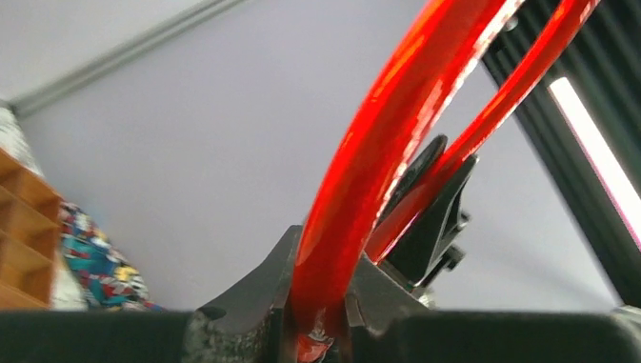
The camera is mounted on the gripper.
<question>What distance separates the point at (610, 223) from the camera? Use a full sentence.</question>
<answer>Relative to the camera, the point at (610, 223) sits at a depth of 266.7 cm.</answer>
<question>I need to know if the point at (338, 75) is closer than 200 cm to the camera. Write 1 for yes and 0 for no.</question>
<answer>1</answer>
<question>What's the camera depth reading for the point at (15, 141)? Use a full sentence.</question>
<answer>In camera coordinates, the point at (15, 141) has a depth of 81.4 cm.</answer>
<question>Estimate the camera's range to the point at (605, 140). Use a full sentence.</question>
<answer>The range from the camera to the point at (605, 140) is 229.0 cm.</answer>
